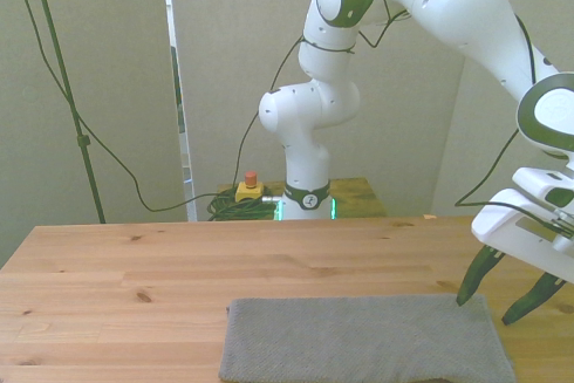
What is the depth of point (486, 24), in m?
0.643
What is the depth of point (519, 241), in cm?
59.1
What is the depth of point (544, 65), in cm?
66.0
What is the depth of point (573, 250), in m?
0.597
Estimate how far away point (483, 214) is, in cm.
59.8
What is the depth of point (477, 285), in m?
0.634
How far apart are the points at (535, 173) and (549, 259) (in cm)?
12.0
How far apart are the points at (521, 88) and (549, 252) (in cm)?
26.0
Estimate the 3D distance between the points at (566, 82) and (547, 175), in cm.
11.0
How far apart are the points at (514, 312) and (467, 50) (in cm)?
39.7
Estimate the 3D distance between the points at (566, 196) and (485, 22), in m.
0.279
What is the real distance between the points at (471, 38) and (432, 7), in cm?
7.3
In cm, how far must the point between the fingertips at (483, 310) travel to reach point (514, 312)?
4.5
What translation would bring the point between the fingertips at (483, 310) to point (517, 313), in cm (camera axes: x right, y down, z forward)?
4.5, 0.2, -0.8
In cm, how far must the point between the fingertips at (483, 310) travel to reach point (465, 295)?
5.2
